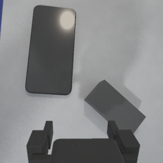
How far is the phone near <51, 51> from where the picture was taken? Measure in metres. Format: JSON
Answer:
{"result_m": 0.225}
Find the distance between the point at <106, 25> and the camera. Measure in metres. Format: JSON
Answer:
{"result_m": 0.256}
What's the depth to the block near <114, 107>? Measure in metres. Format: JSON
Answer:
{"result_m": 0.207}
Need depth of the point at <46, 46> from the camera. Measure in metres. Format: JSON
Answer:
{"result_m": 0.225}
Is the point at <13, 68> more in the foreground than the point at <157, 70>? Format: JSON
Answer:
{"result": true}
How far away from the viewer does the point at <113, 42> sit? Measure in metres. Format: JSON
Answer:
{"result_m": 0.253}
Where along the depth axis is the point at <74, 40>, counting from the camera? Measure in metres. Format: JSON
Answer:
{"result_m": 0.243}
